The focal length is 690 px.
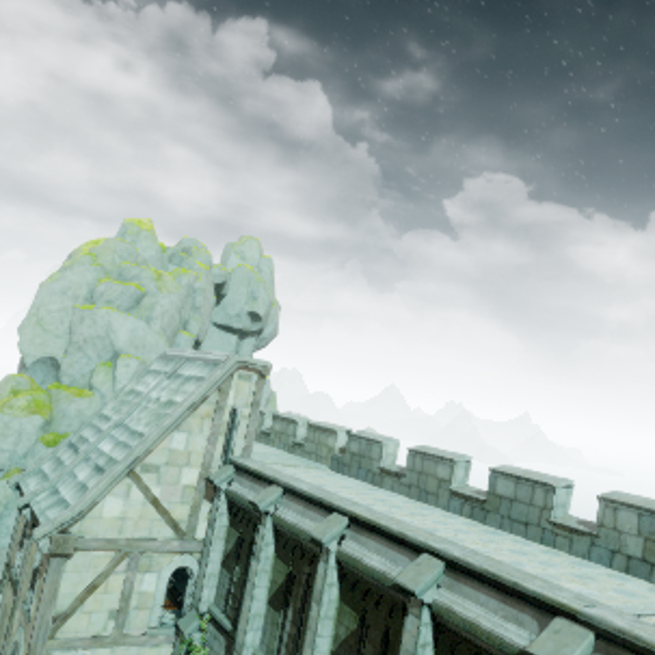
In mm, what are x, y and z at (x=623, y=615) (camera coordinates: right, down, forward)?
(4443, 4299, 10029)

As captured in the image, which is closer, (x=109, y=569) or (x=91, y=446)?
(x=109, y=569)

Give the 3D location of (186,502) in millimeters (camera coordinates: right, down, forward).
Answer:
(-4319, 5633, 23218)

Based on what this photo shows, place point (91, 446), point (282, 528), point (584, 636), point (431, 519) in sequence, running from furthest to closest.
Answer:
1. point (91, 446)
2. point (282, 528)
3. point (431, 519)
4. point (584, 636)

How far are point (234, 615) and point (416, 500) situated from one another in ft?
20.8

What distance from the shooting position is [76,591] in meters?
21.8

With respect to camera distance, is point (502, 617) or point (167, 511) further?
point (167, 511)

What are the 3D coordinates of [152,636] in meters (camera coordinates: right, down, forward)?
(-5.20, 9.55, 22.67)

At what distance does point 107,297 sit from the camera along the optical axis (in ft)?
128

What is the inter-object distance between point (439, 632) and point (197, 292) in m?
36.4

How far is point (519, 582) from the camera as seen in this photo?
11314 millimetres

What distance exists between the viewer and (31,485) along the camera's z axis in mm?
26902

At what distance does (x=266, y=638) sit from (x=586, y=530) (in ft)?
30.4

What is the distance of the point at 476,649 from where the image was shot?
39.8 feet

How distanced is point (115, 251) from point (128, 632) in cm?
2399

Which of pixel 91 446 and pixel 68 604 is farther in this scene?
pixel 91 446

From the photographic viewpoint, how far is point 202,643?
22030mm

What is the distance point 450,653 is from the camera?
12706 mm

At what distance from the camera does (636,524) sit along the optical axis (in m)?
13.7

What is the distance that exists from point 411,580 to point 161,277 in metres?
30.5

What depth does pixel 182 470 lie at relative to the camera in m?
23.2

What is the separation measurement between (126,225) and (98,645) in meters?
31.3

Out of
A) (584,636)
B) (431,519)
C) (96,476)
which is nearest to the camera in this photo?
(584,636)
